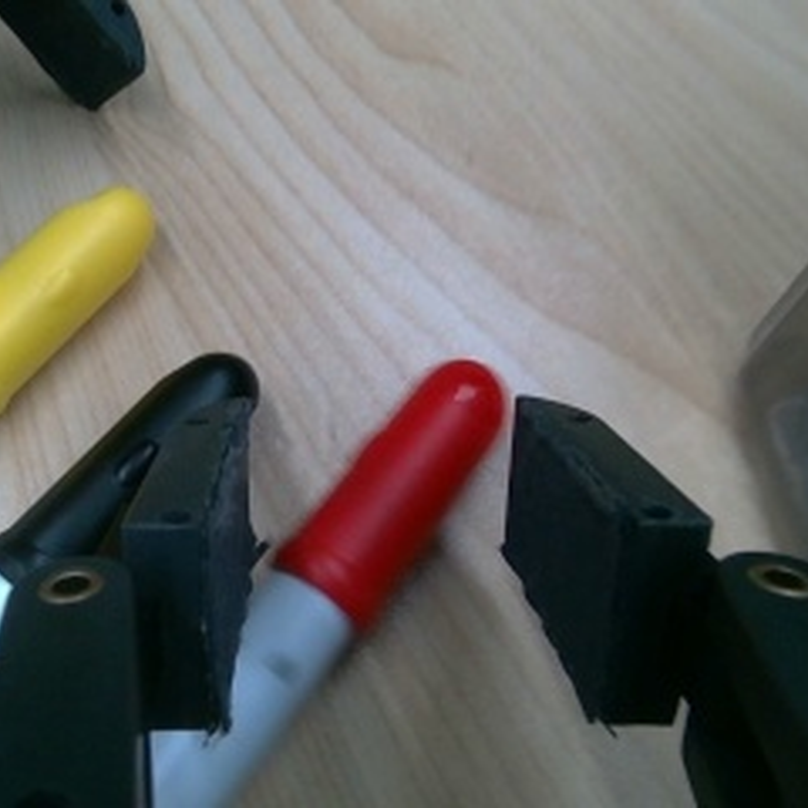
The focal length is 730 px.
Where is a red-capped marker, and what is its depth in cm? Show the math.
Location: (358, 547)
Edges: (280, 557), (371, 621)
Apparent size = √((371 - 280)² + (621 - 557)²) = 111 px
Real size ≈ 1.6 cm
Depth = focal length · real size / apparent size = 730 · 1.6 / 111 = 10.5 cm
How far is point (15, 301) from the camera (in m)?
0.11
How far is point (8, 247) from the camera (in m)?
0.14
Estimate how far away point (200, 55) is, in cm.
16.8
